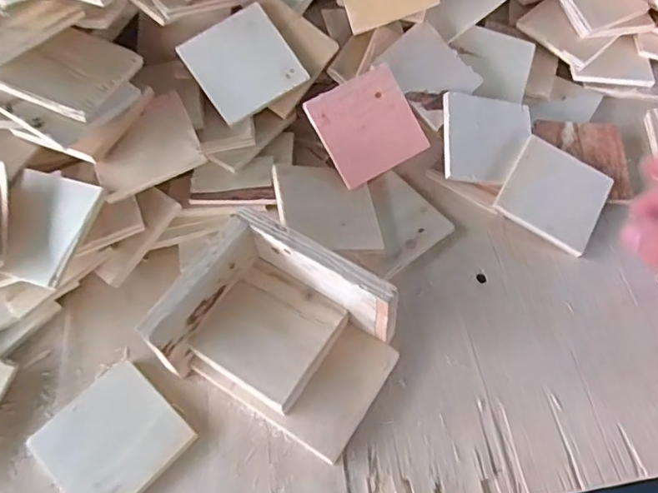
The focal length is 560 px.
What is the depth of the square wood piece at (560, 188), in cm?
54.2
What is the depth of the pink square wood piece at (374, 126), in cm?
54.5
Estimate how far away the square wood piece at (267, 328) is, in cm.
45.4
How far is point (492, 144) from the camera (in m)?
0.556
